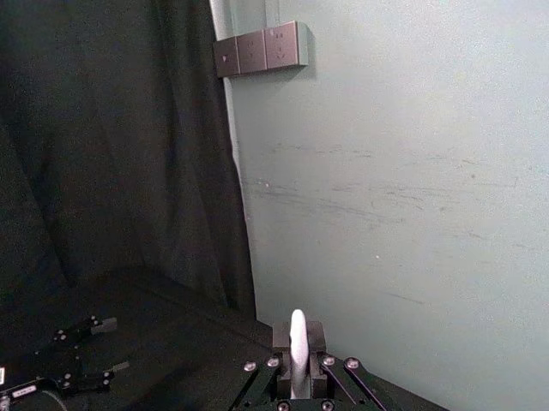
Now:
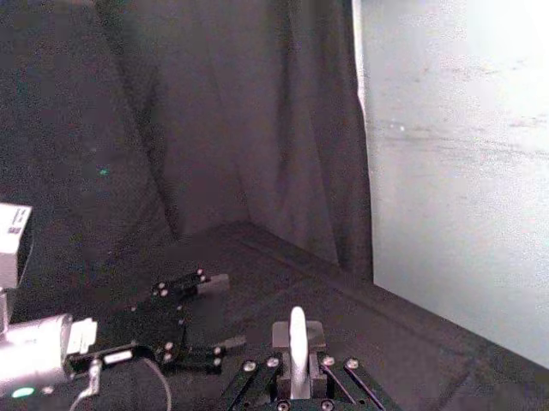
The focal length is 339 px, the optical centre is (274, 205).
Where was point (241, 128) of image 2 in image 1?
[133, 184]
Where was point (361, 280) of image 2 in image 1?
[229, 310]
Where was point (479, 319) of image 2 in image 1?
[330, 330]
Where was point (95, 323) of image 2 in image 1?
[3, 368]
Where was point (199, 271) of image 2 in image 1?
[92, 317]
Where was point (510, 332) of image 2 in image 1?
[350, 338]
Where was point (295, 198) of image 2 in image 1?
[184, 241]
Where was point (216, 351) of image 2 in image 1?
[105, 375]
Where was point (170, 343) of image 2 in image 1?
[68, 374]
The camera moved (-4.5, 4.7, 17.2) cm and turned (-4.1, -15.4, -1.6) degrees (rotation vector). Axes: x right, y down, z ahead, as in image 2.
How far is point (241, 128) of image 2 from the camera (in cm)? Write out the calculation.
Match in image 1: (133, 184)
Lens distortion: small
Without the rotation = (133, 184) rotated by (4.1, 15.4, 1.6) degrees = (232, 159)
Parallax in y = 159 - 128 = 31 px
Pixels from centre = 159 - 205 = -46 px
Depth = (focal length * move down - pixels from centre * move ahead) / parallax = (339 * 4.7 - (-46) * 17.2) / 31 = (1593.3 - (-791.2)) / 31 = 2384.5 / 31 = 76.9 cm
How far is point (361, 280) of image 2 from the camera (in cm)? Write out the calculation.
Match in image 1: (229, 310)
Lens distortion: small
Without the rotation = (229, 310) rotated by (4.1, 15.4, 1.6) degrees = (318, 284)
Parallax in x = 318 - 361 = -43 px
Pixels from centre = 318 - 274 = 44 px
Depth = (focal length * move right - pixels from centre * move ahead) / parallax = (339 * (-4.5) - 44 * 17.2) / (-43) = (-1525.5 - 756.8) / (-43) = -2282.3 / (-43) = 53.1 cm
